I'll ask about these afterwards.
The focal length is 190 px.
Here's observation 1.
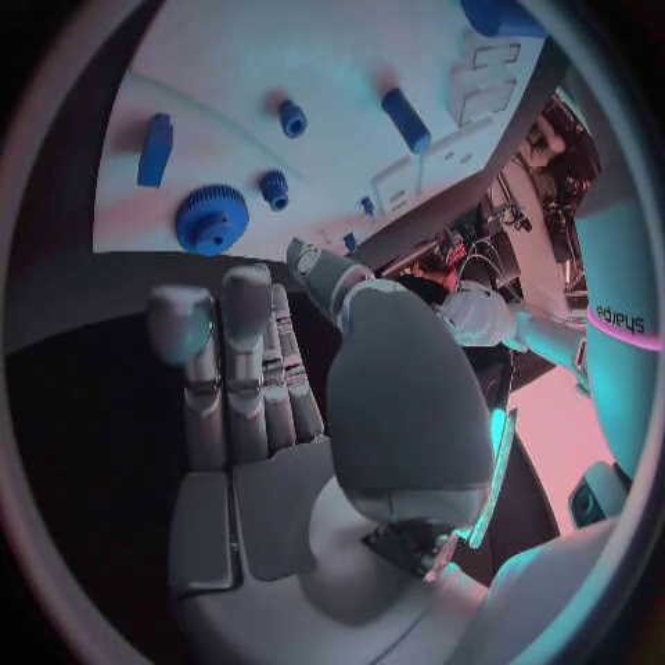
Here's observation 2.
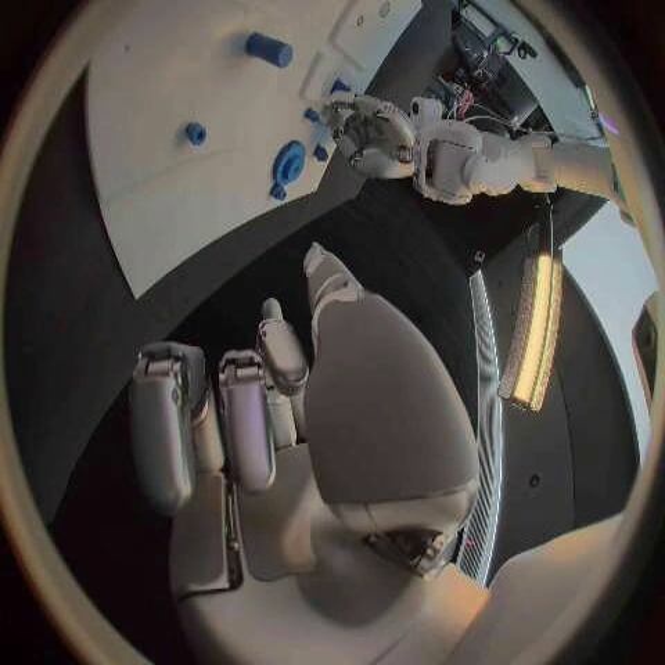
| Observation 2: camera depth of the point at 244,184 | 20.3 cm |
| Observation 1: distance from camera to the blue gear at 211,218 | 11.6 cm |
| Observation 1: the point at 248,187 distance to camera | 12.5 cm |
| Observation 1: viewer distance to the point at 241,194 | 12.7 cm |
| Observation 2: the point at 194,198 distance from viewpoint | 14.9 cm |
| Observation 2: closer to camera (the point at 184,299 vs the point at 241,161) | The point at 241,161 |
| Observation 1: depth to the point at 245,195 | 13.1 cm |
